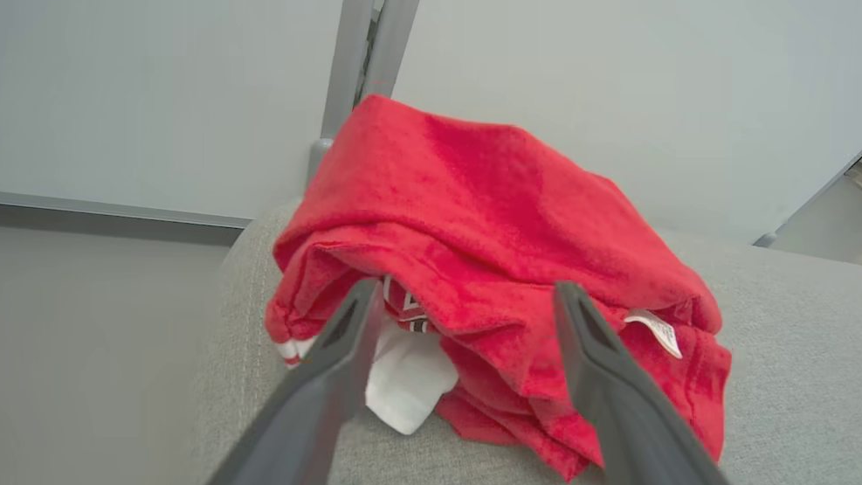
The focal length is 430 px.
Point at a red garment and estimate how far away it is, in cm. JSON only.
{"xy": [450, 207], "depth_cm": 17.2}
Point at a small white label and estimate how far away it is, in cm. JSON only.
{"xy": [640, 316], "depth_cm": 18.6}
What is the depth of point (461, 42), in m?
0.530
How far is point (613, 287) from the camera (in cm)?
18.2
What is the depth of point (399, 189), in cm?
16.5
